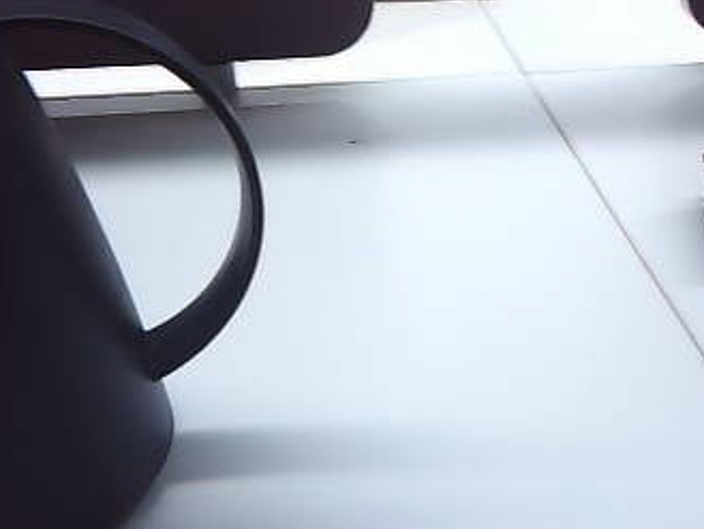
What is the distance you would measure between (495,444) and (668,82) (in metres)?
0.39

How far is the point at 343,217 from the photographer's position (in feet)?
1.60

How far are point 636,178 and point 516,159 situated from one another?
6.6 centimetres

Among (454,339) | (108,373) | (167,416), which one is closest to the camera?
(108,373)

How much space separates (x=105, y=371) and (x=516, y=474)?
5.32 inches

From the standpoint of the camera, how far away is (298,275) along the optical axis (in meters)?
0.44

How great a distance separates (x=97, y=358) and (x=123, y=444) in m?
0.03

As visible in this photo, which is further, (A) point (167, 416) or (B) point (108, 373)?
(A) point (167, 416)

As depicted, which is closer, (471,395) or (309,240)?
(471,395)

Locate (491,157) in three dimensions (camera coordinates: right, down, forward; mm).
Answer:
(77, -59, 543)

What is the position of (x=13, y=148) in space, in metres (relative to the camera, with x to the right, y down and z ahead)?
(-0.087, -0.029, 0.260)

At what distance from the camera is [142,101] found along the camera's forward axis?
2.104ft

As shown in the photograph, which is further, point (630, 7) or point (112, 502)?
point (630, 7)

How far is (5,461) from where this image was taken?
266 mm

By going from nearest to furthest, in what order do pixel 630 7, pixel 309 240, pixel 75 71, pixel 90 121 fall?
pixel 309 240 < pixel 90 121 < pixel 75 71 < pixel 630 7

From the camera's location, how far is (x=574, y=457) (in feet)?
1.06

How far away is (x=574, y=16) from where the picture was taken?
2.525 feet

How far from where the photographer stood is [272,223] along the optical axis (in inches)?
19.04

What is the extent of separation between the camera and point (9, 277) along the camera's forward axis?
0.850 feet

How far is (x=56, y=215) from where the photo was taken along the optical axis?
0.27 metres

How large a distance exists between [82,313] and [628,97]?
17.06 inches

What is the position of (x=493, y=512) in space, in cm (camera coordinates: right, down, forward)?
(4.5, 7.9, 30.2)

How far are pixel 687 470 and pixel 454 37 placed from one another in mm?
483
